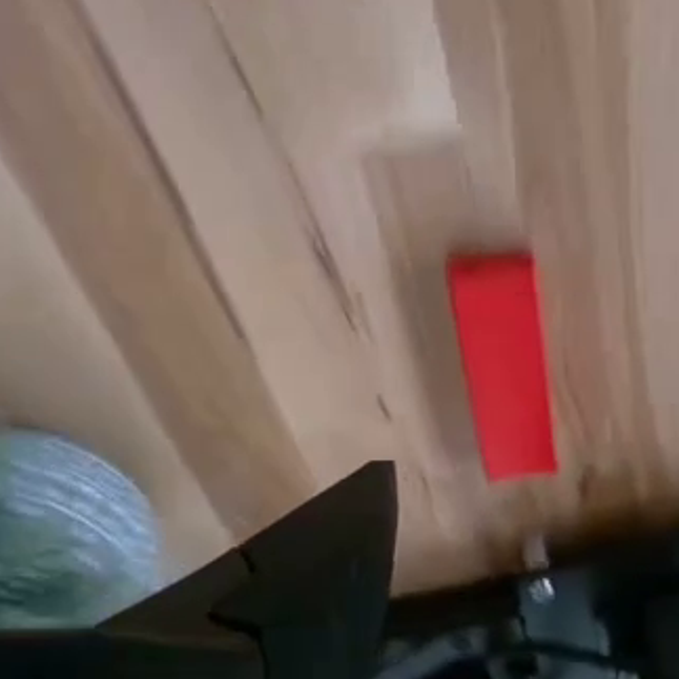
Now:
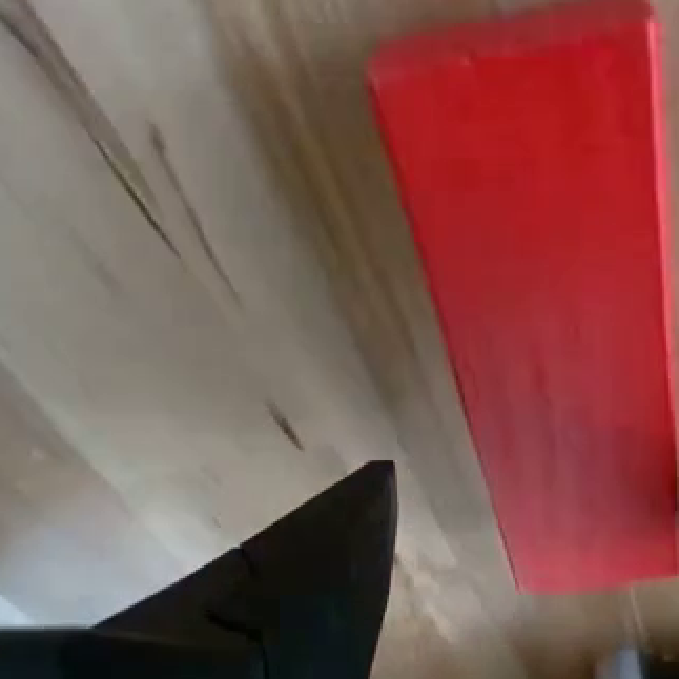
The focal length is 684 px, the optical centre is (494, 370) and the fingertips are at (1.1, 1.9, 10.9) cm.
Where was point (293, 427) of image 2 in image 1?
[389, 410]
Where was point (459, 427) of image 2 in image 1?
[462, 409]
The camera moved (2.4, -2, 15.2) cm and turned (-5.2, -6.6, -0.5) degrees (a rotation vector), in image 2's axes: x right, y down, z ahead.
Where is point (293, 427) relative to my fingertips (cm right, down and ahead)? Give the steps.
In image 1: (389, 410)
Lens distortion: small
Without the rotation = (389, 410) rotated by (5.2, 6.6, 0.5) degrees = (469, 347)
Parallax in x = 469 - 293 = 176 px
Pixels from centre = 469 - 494 = -25 px
Depth = (focal length · move right - pixels from centre · move ahead) / parallax = (684 · 2.4 - (-25) · 15.2) / 176 = (1641.6 - (-380)) / 176 = 2021.6 / 176 = 11.5 cm
Right of the camera = (x - centre x) · depth / focal length = (293 - 494) · 11.5 / 684 = -3.4 cm
Down from the camera = (y - centre y) · depth / focal length = (427 - 370) · 11.5 / 684 = 1.0 cm
From the fingertips = (right, down, depth) - fingertips = (-3.4, 1.0, 11.5) - (1.1, 1.9, 10.9) = (-4.5, -0.9, 0.6) cm
Would the fingertips close on that exact spot? maybe
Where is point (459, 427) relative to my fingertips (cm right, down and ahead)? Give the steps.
In image 1: (462, 409)
Lens distortion: small
Without the rotation = (462, 409) rotated by (5.2, 6.6, 0.5) degrees = (541, 347)
Parallax in x = 541 - 459 = 82 px
Pixels from centre = 541 - 494 = 47 px
Depth = (focal length · move right - pixels from centre · move ahead) / parallax = (684 · 2.4 - 47 · 15.2) / 82 = (1641.6 - 714.4) / 82 = 927.2 / 82 = 11.3 cm
Right of the camera = (x - centre x) · depth / focal length = (459 - 494) · 11.3 / 684 = -0.6 cm
Down from the camera = (y - centre y) · depth / focal length = (427 - 370) · 11.3 / 684 = 0.9 cm
From the fingertips = (right, down, depth) - fingertips = (-0.6, 0.9, 11.3) - (1.1, 1.9, 10.9) = (-1.7, -1.0, 0.4) cm
Would the fingertips close on that exact spot? maybe
